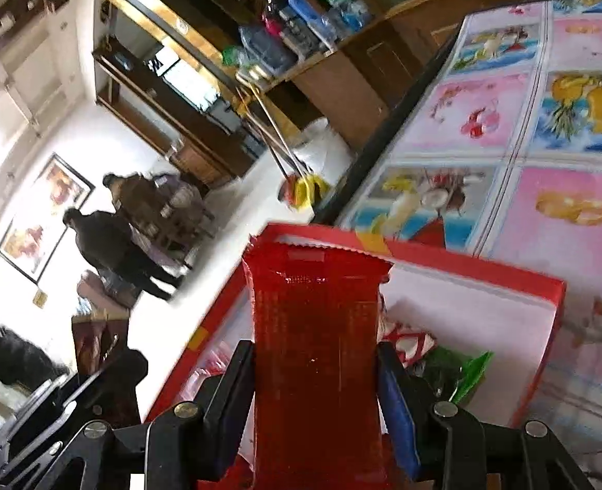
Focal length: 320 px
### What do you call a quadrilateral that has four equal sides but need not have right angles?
It is called a rhombus.

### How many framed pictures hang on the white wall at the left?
There is one framed picture on that wall.

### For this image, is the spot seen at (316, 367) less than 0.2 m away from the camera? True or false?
True

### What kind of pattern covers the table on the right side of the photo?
Colourful picture squares, some showing fruit

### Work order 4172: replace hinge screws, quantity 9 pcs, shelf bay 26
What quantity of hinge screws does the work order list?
9 pcs

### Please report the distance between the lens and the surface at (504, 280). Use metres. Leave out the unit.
0.13

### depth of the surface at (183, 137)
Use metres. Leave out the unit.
3.51

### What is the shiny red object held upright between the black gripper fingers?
It is a sealed packet, like a snack wrapper.

